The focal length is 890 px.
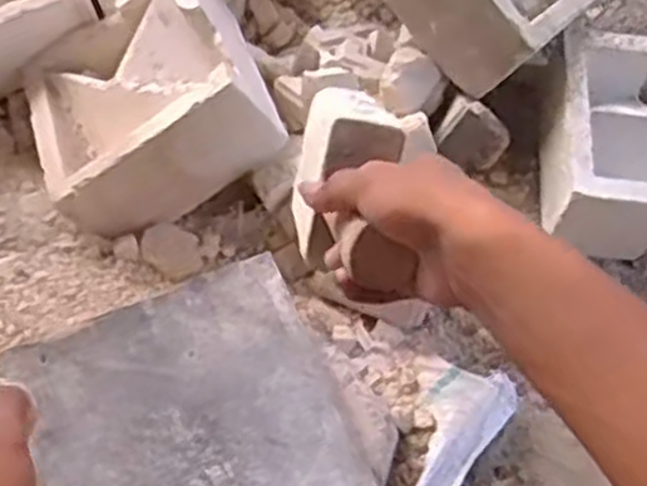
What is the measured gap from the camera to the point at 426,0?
86.1 centimetres

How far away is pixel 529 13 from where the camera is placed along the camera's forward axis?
0.865 m

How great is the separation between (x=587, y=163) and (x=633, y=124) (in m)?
0.068

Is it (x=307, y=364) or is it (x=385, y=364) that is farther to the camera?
(x=385, y=364)

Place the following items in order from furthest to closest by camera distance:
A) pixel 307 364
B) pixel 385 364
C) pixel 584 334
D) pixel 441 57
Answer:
1. pixel 441 57
2. pixel 385 364
3. pixel 307 364
4. pixel 584 334

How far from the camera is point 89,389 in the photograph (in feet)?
2.326

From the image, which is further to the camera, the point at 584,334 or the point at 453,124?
the point at 453,124

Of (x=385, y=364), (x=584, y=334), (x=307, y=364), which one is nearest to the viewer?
(x=584, y=334)

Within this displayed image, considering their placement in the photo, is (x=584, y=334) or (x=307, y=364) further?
(x=307, y=364)

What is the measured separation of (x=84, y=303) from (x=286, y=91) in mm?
294

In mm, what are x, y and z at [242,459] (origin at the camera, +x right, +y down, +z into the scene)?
(-61, 165, 678)

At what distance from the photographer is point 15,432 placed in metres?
0.465

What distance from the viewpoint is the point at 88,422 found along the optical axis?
0.694 m

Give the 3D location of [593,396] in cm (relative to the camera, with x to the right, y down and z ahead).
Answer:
(11.3, 6.4, 36.6)

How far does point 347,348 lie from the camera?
2.618 ft

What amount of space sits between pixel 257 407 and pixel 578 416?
366mm

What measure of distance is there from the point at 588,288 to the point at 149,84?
1.790ft

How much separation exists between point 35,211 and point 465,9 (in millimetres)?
448

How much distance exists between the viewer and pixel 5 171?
0.897 meters

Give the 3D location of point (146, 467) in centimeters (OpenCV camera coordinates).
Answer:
(-13.4, 17.1, 67.6)

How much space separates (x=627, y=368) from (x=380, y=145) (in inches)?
9.95

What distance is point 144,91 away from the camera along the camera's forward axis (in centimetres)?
82.3

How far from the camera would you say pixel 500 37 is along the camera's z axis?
2.745ft
